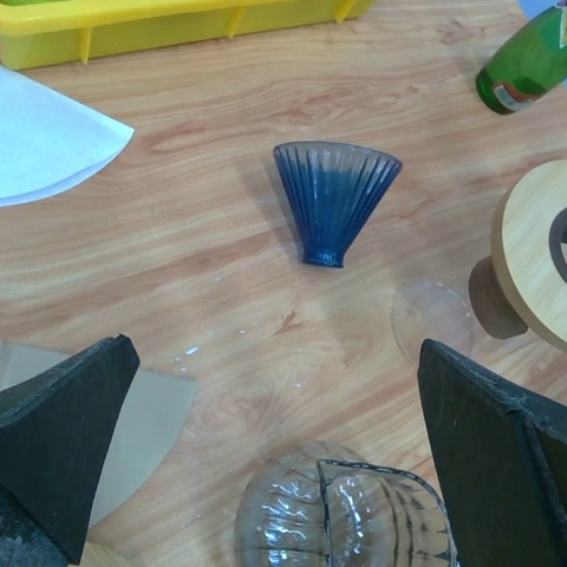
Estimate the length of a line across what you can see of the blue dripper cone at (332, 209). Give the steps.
Real span ≈ 8.6 cm
Edges: (327, 266), (339, 143)
Apparent span = √((339 − 327)² + (266 − 143)²) = 124 px
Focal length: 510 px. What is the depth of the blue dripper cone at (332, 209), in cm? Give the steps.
Depth = focal length × real span ÷ apparent span = 510 × 8.6 ÷ 124 = 35.4 cm
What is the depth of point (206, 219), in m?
0.37
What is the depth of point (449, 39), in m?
0.56
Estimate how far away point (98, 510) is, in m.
0.28
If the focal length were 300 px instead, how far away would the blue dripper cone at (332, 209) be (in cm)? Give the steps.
Depth = focal length × real span ÷ apparent span = 300 × 8.6 ÷ 124 = 20.8 cm
